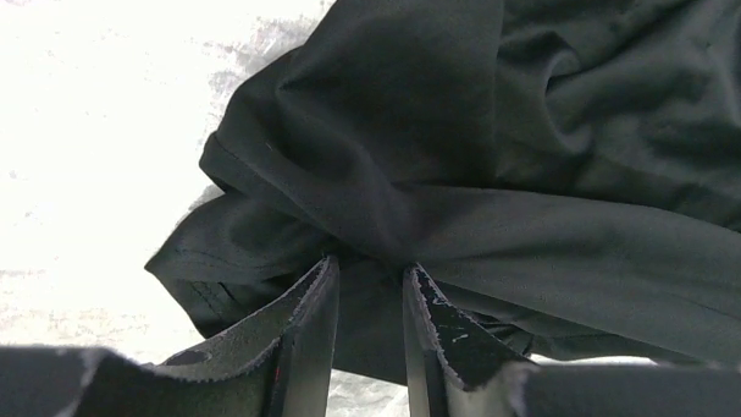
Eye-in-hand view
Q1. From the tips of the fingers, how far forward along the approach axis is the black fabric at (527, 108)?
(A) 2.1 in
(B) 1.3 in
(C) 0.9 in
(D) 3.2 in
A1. (D) 3.2 in

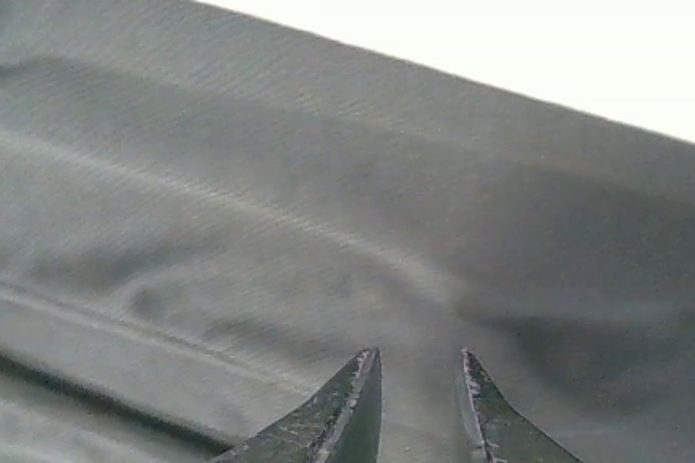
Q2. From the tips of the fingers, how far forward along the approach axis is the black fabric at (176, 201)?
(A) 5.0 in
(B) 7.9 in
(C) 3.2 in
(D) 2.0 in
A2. (D) 2.0 in

